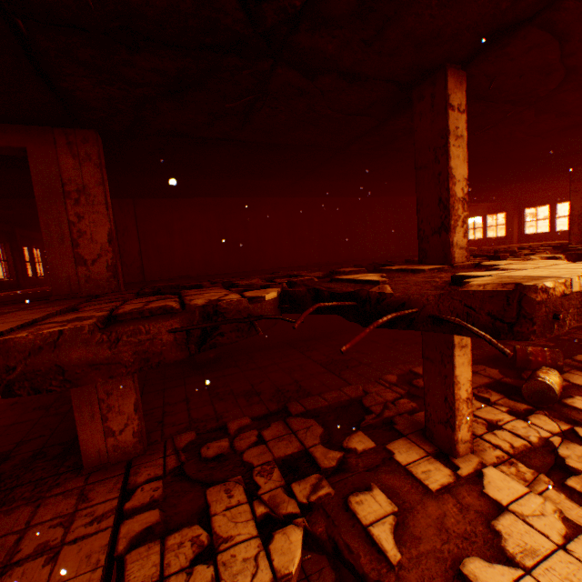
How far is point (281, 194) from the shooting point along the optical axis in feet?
34.5

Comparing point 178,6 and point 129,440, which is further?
point 129,440

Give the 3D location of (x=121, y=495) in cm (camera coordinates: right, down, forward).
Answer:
(-262, 316, 450)

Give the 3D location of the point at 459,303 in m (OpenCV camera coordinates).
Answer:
(1.15, 0.08, 1.99)

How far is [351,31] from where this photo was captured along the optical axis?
10.6 feet

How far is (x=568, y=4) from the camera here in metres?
2.99

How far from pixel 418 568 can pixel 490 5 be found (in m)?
5.93

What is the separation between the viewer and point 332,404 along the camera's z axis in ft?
21.4

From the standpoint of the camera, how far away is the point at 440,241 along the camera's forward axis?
426 cm

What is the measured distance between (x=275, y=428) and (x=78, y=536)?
314cm

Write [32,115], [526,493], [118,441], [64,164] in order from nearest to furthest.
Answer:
[526,493] → [32,115] → [64,164] → [118,441]

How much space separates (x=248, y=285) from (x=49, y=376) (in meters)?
2.12

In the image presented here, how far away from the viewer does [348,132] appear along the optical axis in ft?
18.7

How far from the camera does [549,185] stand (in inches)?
542

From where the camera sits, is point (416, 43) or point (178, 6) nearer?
point (178, 6)

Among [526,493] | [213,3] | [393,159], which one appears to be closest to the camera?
[213,3]

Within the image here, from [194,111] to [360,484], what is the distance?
6099mm

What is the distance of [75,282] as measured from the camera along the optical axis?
4762mm

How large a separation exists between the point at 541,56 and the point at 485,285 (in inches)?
159

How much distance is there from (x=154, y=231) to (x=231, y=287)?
7177mm

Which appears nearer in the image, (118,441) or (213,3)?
(213,3)

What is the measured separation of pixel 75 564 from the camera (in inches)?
134

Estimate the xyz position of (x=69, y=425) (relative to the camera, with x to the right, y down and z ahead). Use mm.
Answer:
(-5056, 3063, 6645)
